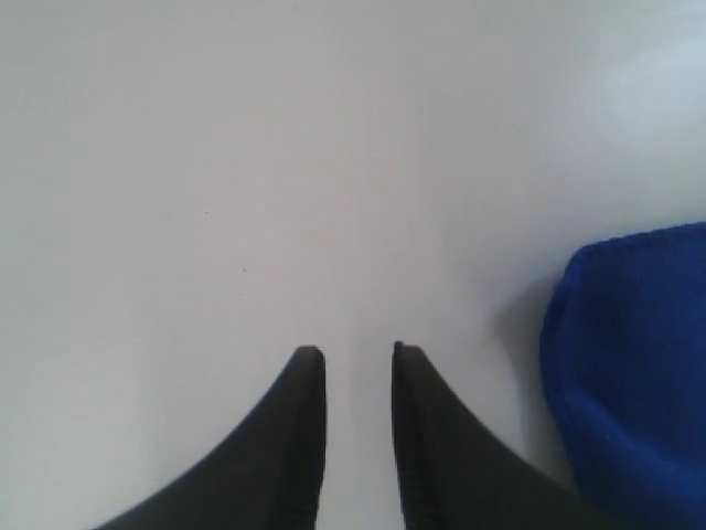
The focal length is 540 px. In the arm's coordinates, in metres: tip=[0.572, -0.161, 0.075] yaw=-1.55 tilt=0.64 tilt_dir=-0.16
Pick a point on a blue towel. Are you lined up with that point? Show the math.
Blue towel: at (623, 334)
Where the gripper would land if lowered vertically: (333, 386)
Offset right in the image ≈ 0.094 m
Offset up in the image ≈ 0.017 m
Image right, in the arm's axes = (cos(yaw), sin(yaw)) = (cos(-1.55), sin(-1.55)) = (0.021, -1.000)
Image up, in the arm's axes = (-sin(yaw), cos(yaw)) = (1.000, 0.021)
Move = offset right × image right + offset up × image up = 0.094 × (0.021, -1.000) + 0.017 × (1.000, 0.021) = (0.019, -0.094) m
New position = tip + move = (0.572, -0.161) + (0.019, -0.094) = (0.591, -0.255) m
Distance to move = √(0.019² + (-0.094)²) = 0.096 m
Lined up (within 0.02 m)? 0.096 ≥ 0.02, so no
